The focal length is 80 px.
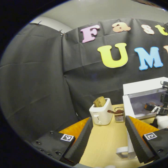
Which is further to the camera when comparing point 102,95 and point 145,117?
point 102,95

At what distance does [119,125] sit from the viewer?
16.88 inches

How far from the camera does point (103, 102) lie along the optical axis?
0.59 meters

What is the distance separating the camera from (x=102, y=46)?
30.96 inches

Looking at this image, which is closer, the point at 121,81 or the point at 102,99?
the point at 102,99

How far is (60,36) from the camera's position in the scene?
3.052ft

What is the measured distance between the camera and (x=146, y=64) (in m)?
0.61

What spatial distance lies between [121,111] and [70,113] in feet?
2.11

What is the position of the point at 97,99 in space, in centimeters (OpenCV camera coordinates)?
(10.5, 14.6, 60.0)

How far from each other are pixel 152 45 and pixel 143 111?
2.999ft

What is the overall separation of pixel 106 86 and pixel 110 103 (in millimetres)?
277

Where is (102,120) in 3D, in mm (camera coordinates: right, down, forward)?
(117, 308, 489)

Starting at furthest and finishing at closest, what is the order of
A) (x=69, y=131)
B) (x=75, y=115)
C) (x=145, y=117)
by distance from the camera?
1. (x=75, y=115)
2. (x=145, y=117)
3. (x=69, y=131)

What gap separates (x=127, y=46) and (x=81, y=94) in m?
0.89

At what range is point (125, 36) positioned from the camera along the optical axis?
0.65 metres

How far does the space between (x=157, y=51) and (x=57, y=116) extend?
4.914 feet

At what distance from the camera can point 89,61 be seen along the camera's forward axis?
857mm

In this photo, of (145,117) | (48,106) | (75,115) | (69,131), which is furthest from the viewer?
(75,115)

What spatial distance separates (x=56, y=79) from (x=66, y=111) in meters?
0.44

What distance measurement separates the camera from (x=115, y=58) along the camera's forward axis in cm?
76.0

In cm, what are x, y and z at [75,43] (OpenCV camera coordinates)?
(-16.0, -63.7, 90.5)

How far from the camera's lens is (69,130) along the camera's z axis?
9.0cm
